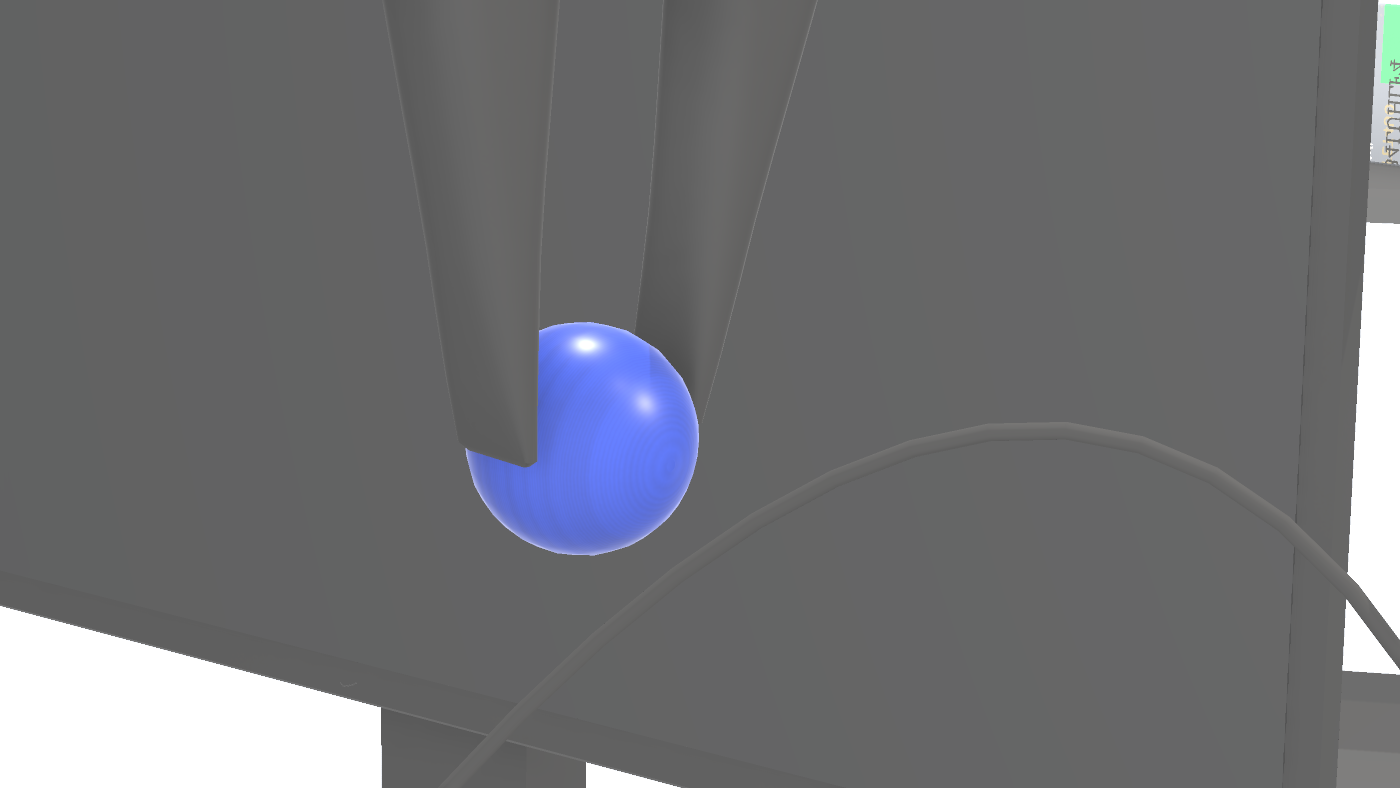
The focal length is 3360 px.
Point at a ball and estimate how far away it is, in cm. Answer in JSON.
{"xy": [597, 445], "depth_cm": 55.5}
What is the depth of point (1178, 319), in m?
0.754
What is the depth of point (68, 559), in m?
1.011
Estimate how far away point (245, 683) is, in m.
2.941
